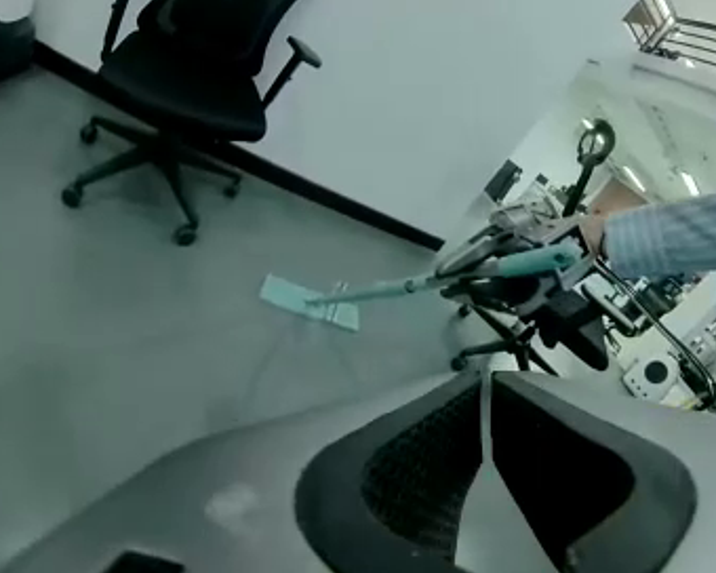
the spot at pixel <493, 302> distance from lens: 0.36 metres
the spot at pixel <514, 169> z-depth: 3.93 metres
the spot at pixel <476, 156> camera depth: 1.58 metres
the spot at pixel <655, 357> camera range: 1.67 metres
